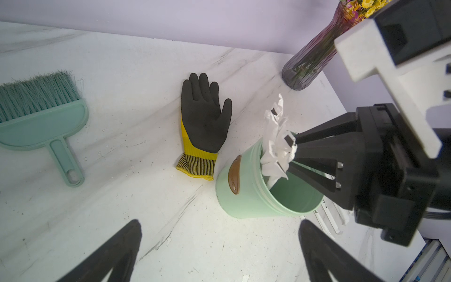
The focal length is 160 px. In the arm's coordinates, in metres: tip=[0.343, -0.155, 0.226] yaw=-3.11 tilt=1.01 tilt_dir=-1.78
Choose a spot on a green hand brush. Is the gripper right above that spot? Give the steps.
Green hand brush: at (43, 108)
Going straight down, the gripper lands at: (179, 230)
Offset right in the picture: about -0.239 m
Offset up in the picture: about 0.165 m
Picture right, in the arm's axes = (cos(yaw), sin(yaw)) = (cos(-3.11), sin(-3.11)) = (-1.000, -0.032)
Picture up, in the arm's axes = (-sin(yaw), cos(yaw)) = (0.032, -1.000)
Move = offset right * picture right + offset up * picture up = -0.239 * (-1.000, -0.032) + 0.165 * (0.032, -1.000) = (0.244, -0.157) m
Target = tip + move = (0.343, -0.155) + (0.244, -0.157) = (0.587, -0.312) m
Length of the move = sqrt(0.244^2 + (-0.157)^2) = 0.290 m
Lined up (within 0.02 m)? 0.290 >= 0.02, so no
